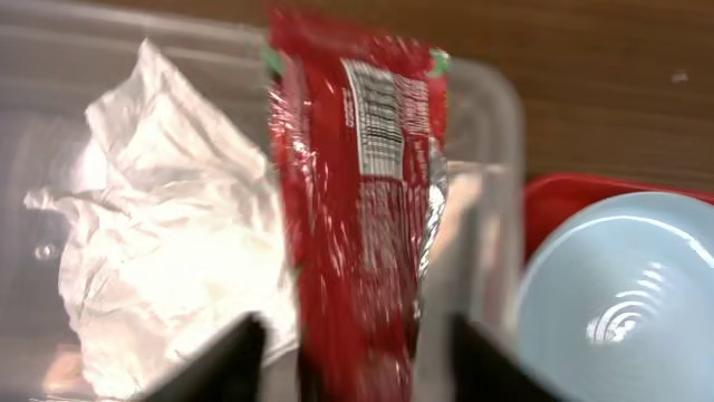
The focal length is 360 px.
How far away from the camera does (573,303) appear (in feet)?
0.757

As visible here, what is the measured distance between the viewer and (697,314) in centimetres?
23.6

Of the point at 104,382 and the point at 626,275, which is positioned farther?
the point at 626,275

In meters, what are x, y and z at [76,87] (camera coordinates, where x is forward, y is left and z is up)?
(0.216, 0.170, 0.069)

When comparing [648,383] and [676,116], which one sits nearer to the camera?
[648,383]

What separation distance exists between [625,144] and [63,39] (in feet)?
1.217

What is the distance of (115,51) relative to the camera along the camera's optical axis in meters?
0.220

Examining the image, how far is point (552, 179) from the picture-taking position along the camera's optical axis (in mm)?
224

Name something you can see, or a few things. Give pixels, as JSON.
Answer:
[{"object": "red wrapper", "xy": [363, 201]}, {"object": "crumpled white napkin", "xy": [169, 257]}]

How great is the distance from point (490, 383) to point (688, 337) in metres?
0.267

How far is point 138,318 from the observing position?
0.188 meters

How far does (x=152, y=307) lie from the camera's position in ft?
0.610

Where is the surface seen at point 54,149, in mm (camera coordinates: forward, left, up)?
(210, 178, 31)

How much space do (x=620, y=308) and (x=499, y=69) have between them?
177mm

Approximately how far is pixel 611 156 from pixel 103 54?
33.7cm

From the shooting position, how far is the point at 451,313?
22.6 cm

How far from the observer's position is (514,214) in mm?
221

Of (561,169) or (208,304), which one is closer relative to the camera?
(208,304)
